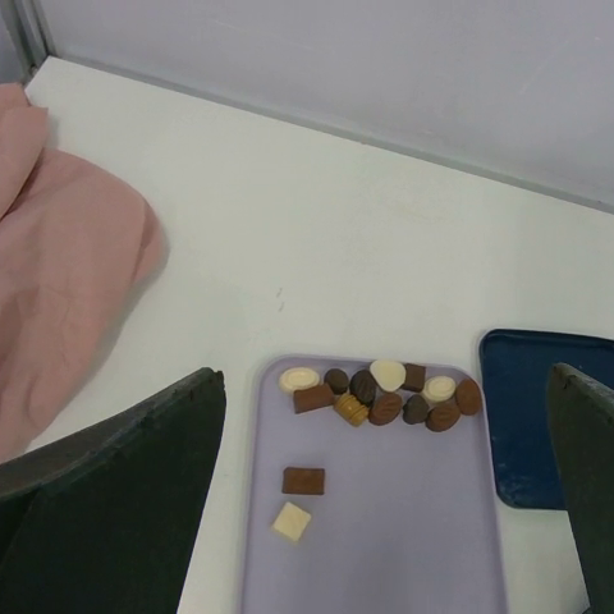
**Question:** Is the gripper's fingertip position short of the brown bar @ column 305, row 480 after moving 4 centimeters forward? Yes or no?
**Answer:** Yes.

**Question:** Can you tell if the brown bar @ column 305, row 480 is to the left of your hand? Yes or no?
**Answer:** Yes.

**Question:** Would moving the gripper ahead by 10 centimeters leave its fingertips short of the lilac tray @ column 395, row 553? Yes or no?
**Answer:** No.

